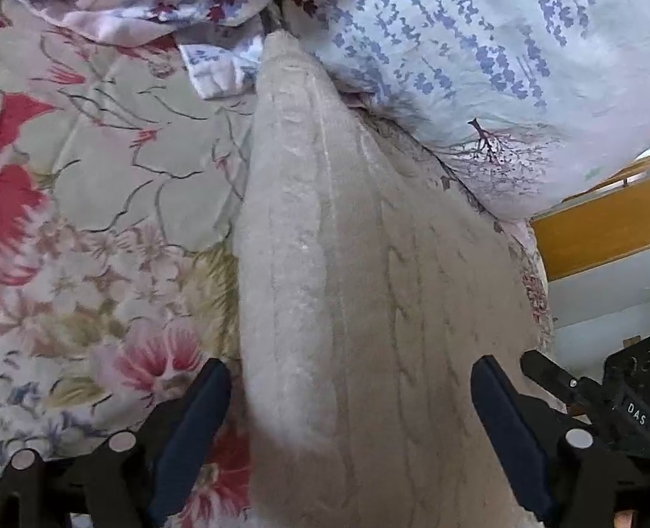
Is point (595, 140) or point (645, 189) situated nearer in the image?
point (595, 140)

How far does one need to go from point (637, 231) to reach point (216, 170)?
171.8 centimetres

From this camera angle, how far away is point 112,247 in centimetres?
10.3

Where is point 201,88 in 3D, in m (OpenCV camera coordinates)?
(-0.054, -0.074, 0.145)

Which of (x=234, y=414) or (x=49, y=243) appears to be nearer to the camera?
(x=49, y=243)

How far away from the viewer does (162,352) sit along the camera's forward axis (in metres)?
0.107

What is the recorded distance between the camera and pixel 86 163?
0.335ft

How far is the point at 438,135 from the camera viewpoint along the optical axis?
0.264 m

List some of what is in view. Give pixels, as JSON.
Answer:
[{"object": "cream cable-knit sweater", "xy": [356, 309]}]

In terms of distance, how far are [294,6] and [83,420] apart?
0.211 meters

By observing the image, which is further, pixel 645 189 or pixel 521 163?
pixel 645 189

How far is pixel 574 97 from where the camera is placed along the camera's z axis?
0.734 ft

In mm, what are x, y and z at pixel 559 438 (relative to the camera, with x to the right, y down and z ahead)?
(54, 41, 70)

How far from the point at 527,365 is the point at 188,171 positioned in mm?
234

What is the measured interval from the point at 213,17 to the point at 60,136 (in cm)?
8.3

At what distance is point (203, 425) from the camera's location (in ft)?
0.297

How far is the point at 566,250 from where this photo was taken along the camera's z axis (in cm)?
144.3

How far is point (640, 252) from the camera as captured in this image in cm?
126.2
